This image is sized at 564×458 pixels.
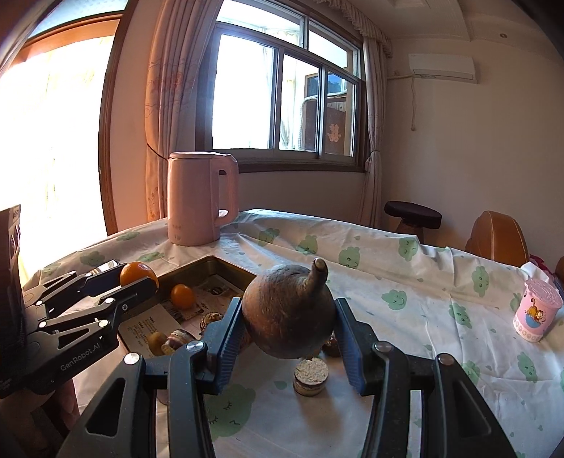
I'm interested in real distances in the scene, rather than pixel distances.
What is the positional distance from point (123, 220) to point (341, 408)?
1209mm

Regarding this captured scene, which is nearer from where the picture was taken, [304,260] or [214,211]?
[304,260]

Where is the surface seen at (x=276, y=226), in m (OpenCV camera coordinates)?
(-0.012, -0.006, 0.518)

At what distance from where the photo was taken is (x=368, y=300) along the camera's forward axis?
12.49 inches

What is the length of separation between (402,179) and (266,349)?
8.566ft

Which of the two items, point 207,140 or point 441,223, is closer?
point 207,140

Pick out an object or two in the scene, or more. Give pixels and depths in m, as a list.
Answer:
- rough brown stemmed round fruit [290,314]: 0.089 m
- small cork-topped jar [311,376]: 0.166 m

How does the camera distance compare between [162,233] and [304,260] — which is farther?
[162,233]

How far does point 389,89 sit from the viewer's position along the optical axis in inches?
80.30

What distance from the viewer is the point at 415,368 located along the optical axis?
5.9 centimetres

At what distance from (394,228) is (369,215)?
324mm

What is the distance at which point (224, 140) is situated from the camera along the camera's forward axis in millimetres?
1318

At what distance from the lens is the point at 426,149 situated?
1938mm

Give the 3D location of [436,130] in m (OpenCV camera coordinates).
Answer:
(1.641, -1.096, 1.789)

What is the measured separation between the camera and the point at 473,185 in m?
1.613

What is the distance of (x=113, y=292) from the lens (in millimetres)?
125

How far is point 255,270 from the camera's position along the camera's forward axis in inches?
15.60

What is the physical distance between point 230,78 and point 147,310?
1.452 meters
